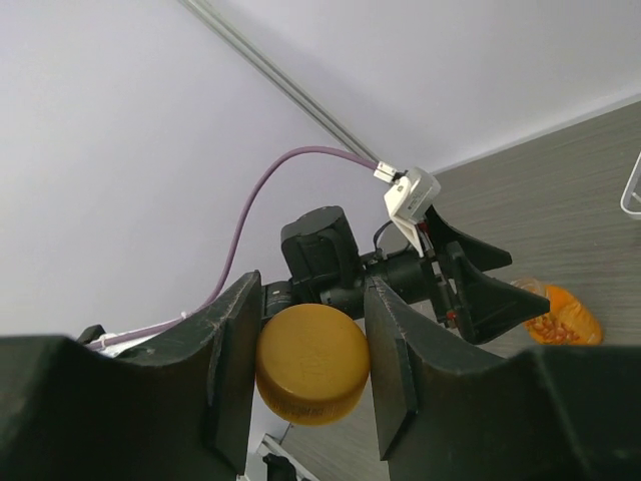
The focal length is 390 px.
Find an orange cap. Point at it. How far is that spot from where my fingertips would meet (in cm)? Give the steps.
Where the fingertips would meet: pixel (314, 287), depth: about 14.9 cm
Orange cap: pixel (313, 364), depth: about 12.1 cm
Forward = object depth - fingertip depth = 12.1 - 14.9 = -2.8 cm
Right of the fingertips: about 0.0 cm
Down from the fingertips: about 2.0 cm
Straight-line distance = sqrt(forward^2 + right^2 + down^2) = sqrt((-2.8)^2 + 0.0^2 + 2.0^2) = 3.4 cm
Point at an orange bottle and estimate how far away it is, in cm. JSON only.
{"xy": [562, 317], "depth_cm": 40.8}
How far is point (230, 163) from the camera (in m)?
0.897
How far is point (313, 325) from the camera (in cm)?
13.0
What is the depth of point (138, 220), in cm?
79.0
